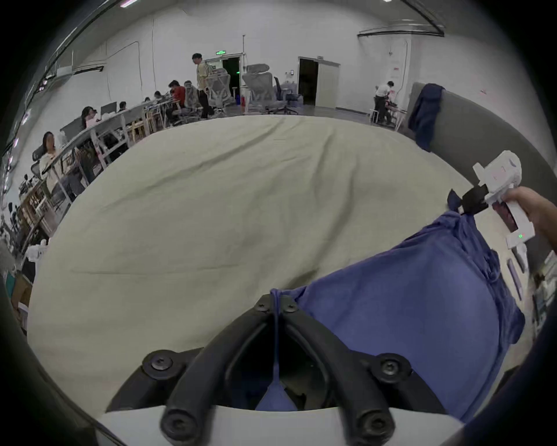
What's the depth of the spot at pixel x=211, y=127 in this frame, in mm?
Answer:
685
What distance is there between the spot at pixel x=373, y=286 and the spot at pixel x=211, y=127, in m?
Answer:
0.877
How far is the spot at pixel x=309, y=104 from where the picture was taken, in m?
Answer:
5.604
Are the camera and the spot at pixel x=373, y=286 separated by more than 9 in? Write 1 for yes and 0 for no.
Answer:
0
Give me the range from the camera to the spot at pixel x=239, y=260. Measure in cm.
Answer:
19.4
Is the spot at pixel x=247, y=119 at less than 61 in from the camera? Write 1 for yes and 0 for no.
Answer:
1
